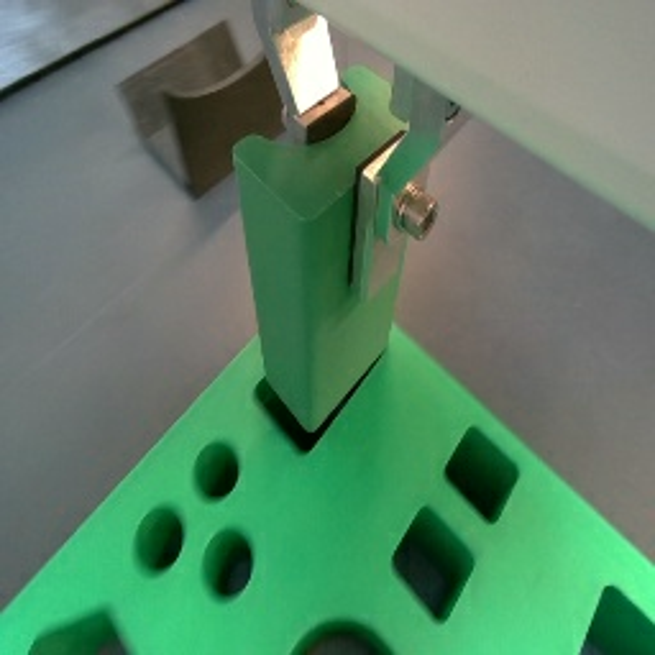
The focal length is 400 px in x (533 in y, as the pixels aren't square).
1. In this image, is the spot at (369,561) over 40 centimeters away from the camera?
nope
2. Which of these is closer to the viewer: the spot at (326,387) or the spot at (170,264)?
the spot at (326,387)
3. Looking at this photo, what's the depth of the spot at (147,170), in centimeters?
35.1 centimeters
4. The spot at (369,362) vs the spot at (223,121): is the first one nearer the camera?
yep
5. What's the distance to the spot at (518,400) from the camera position, in centimeters?
25.3 centimeters
6. What's the as-the-crow-flies distance from the spot at (369,362) to the spot at (518,400), in centimeters?
11.5 centimeters
